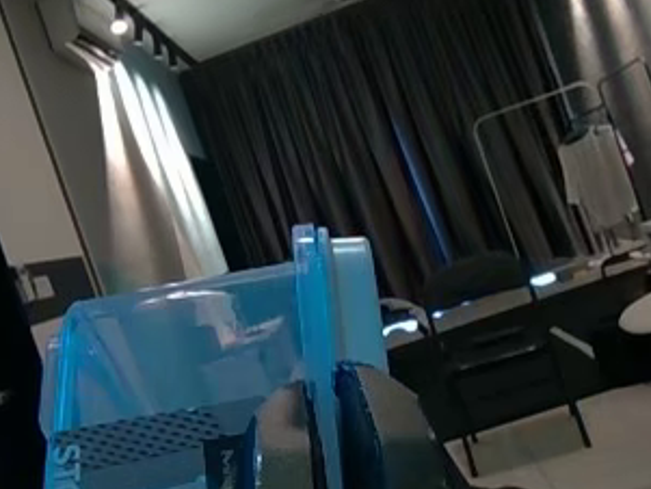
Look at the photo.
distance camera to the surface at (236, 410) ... 14.6cm
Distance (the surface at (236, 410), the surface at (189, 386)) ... 0.9cm
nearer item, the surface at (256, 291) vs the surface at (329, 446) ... the surface at (329, 446)
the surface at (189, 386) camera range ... 14.8cm
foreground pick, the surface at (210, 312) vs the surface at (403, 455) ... the surface at (403, 455)
